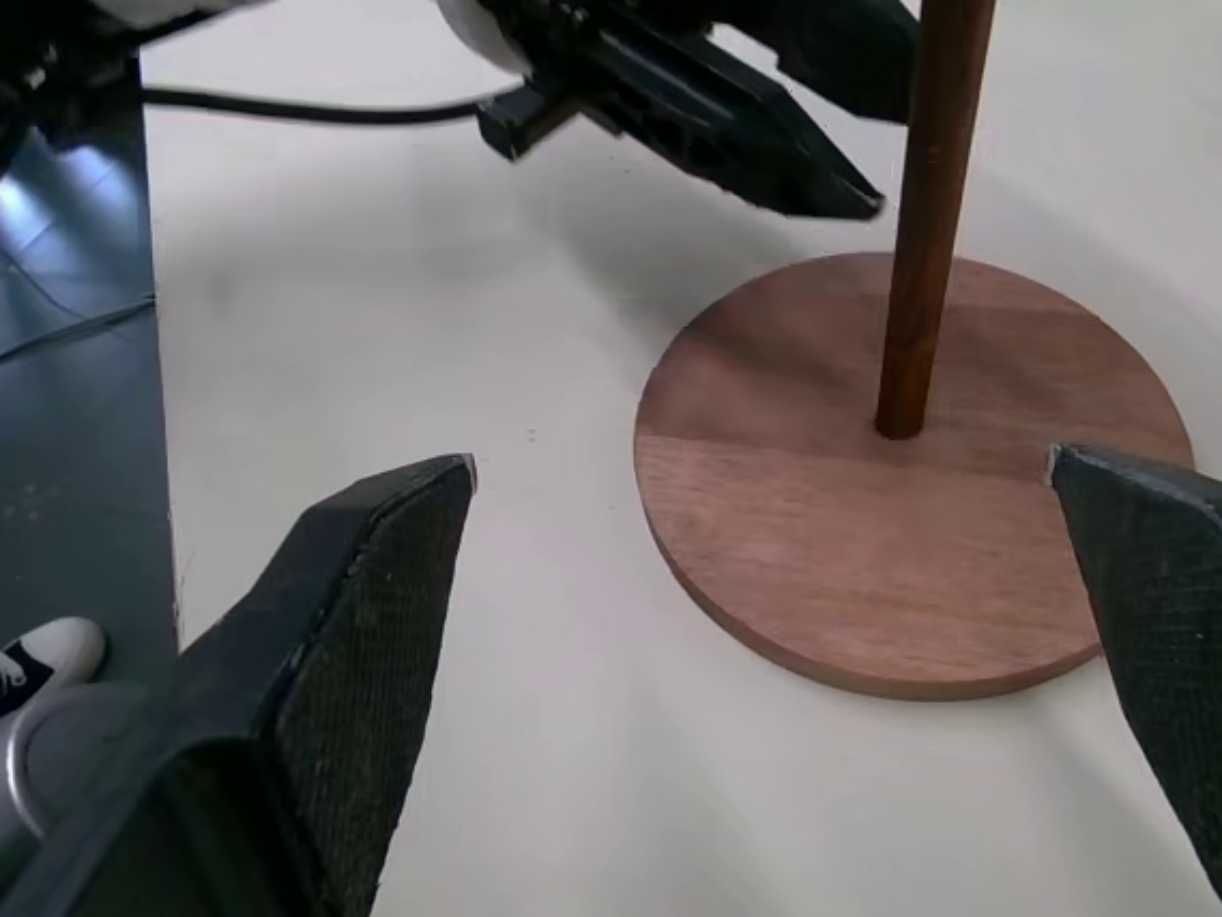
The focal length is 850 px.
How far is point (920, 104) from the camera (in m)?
0.15
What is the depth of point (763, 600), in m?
0.19
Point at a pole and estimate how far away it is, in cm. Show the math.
Location: (941, 147)
Endpoints: (904, 155), (968, 165)
Size in the image = sqrt((968 - 904)**2 + (165 - 155)**2) = 65 px
Physical size ~ 1.2 cm
Depth = focal length * physical size / size in the image = 850 * 1.2 / 65 = 15.7 cm
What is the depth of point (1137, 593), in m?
0.08
